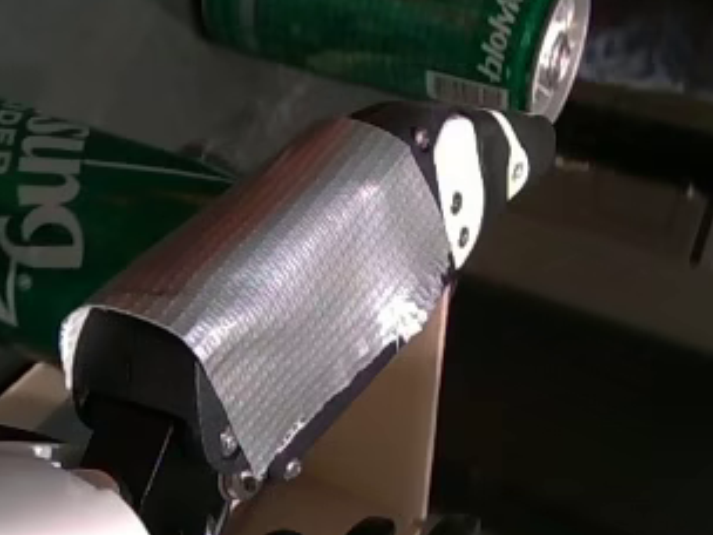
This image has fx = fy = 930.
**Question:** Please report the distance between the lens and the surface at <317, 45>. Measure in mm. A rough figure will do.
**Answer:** about 327mm

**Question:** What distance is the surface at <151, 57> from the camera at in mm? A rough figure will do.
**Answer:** about 329mm

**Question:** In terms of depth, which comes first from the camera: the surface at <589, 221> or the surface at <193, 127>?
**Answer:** the surface at <193, 127>

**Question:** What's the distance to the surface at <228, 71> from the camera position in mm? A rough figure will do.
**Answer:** about 375mm

